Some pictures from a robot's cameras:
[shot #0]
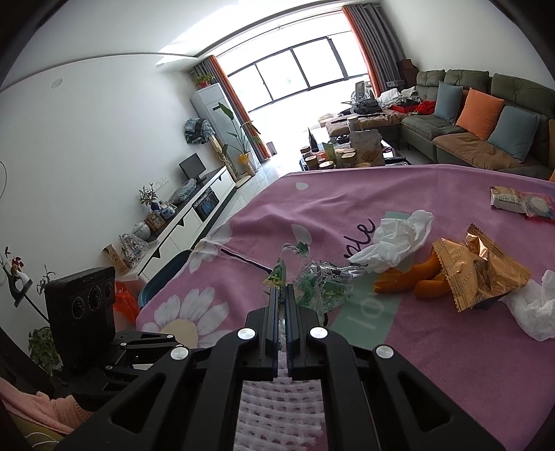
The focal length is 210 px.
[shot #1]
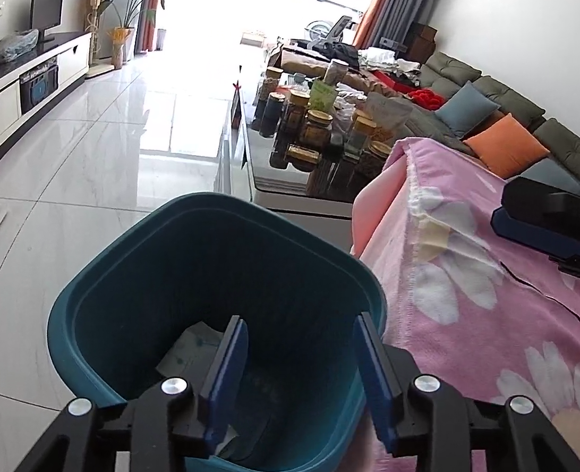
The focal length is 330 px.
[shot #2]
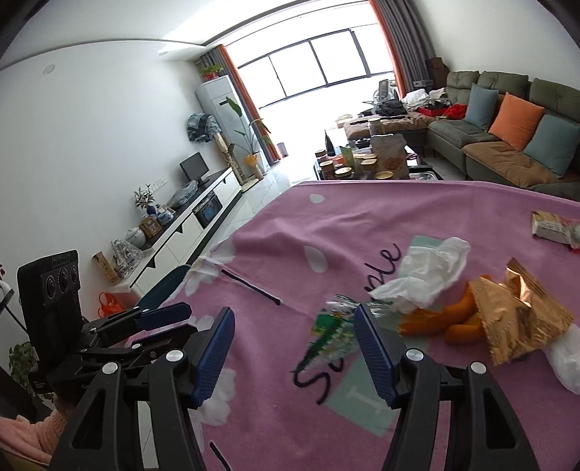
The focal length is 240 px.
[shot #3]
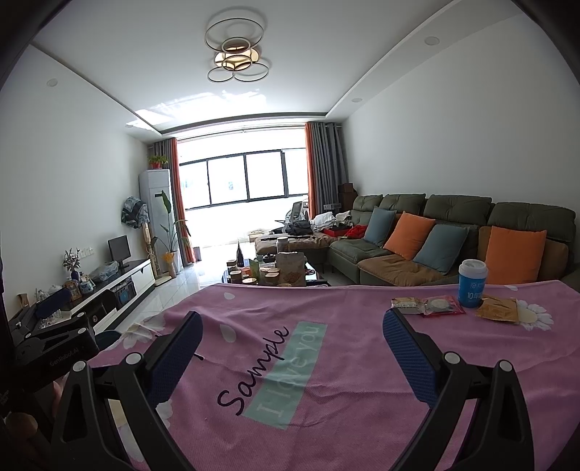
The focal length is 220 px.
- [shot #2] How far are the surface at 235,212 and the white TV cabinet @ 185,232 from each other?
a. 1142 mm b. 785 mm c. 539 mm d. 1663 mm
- b
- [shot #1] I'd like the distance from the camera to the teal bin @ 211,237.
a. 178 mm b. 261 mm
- b
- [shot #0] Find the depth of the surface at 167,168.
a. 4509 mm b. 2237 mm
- b
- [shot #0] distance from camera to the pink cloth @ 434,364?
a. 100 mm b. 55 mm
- a
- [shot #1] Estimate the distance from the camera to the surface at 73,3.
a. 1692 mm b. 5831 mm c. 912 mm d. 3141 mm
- a
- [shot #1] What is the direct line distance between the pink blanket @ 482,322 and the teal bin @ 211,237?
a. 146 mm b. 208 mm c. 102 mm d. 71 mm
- b
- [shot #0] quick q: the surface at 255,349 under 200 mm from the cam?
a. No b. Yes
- b
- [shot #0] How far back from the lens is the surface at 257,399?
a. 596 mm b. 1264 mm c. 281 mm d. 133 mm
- d
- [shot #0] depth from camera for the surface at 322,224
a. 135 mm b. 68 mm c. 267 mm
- c
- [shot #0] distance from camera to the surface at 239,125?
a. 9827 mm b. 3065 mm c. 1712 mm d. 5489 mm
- b
